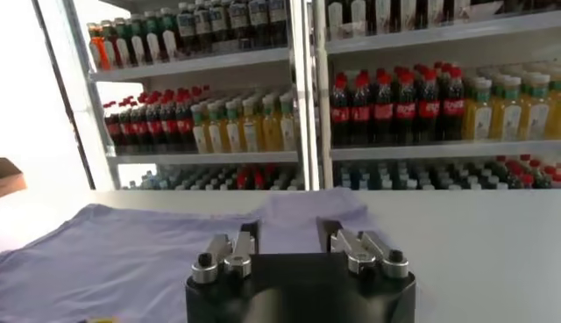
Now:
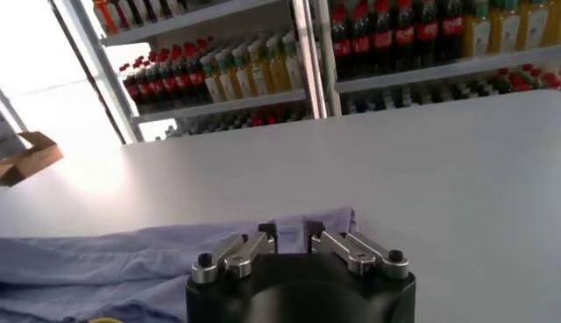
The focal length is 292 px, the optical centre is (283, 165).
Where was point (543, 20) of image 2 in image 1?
[545, 114]
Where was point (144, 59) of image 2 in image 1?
[133, 99]
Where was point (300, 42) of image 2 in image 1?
[297, 104]
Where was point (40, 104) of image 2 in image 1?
[15, 130]
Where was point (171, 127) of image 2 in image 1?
[149, 172]
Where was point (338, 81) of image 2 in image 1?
[333, 147]
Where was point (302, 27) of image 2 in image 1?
[300, 90]
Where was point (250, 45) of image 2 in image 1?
[245, 99]
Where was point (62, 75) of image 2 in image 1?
[47, 104]
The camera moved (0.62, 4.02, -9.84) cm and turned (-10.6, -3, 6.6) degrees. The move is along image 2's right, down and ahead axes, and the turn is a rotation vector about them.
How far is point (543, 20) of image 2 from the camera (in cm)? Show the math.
In image 1: (545, 114)
Lens distortion: small
Corrected for the turn = (545, 114) rotated by (10.6, 3, -6.6) degrees = (580, 16)
Disparity in x = 580 - 543 = 37 px
Pixels from centre = 580 - 283 = 297 px
Depth = (focal length * move right - pixels from centre * move ahead) / disparity = (292 * 0.62 - 297 * (-9.84)) / 37 = (181.04 - (-2922.48)) / 37 = 3103.52 / 37 = 83.9 cm
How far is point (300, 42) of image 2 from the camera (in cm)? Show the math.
In image 1: (297, 104)
Lens distortion: small
Corrected for the turn = (297, 104) rotated by (10.6, 3, -6.6) degrees = (303, 42)
Disparity in x = 303 - 300 = 3 px, too small to triangulate
Estimated depth ~ 92.2 cm
